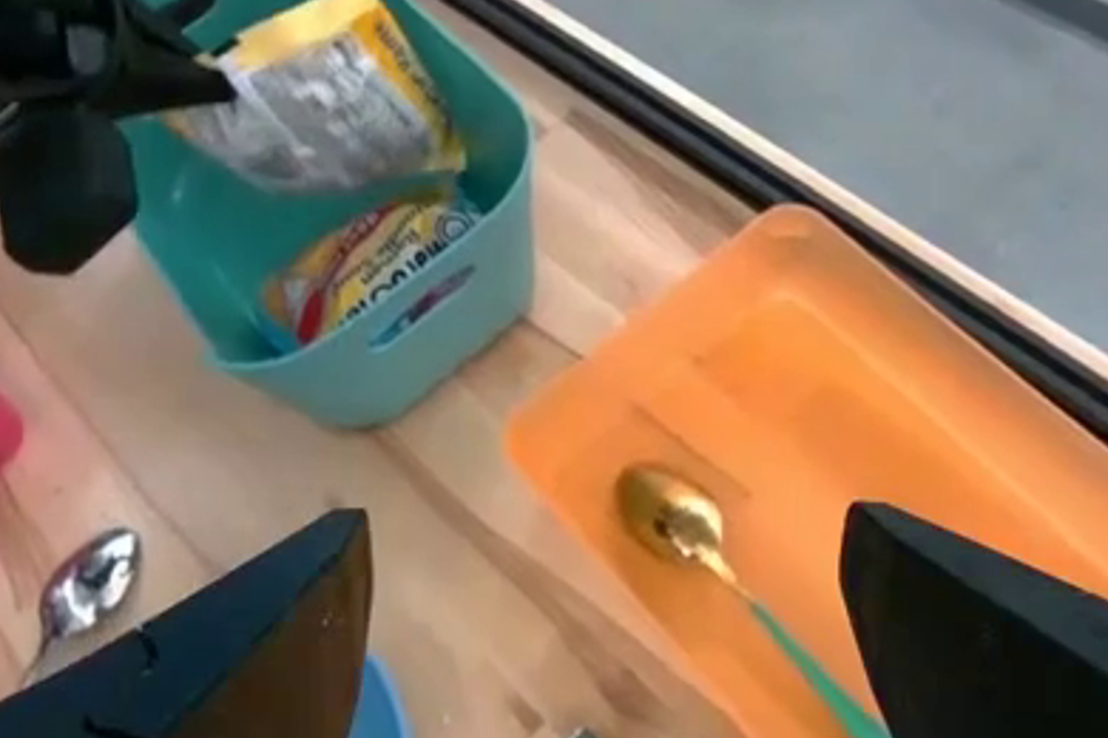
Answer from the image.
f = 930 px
Q1. What are the camera-frame x, y, z coordinates of the packet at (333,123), in cm? The axes are x right, y down, z forward.
A1. (-9.7, -13.1, 43.6)

